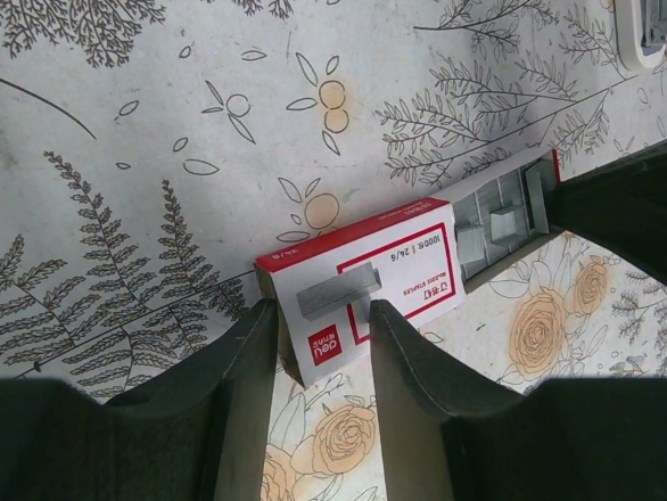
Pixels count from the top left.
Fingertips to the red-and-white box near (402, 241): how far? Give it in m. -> Straight-line range from the fingertips to the red-and-white box: 0.031 meters.
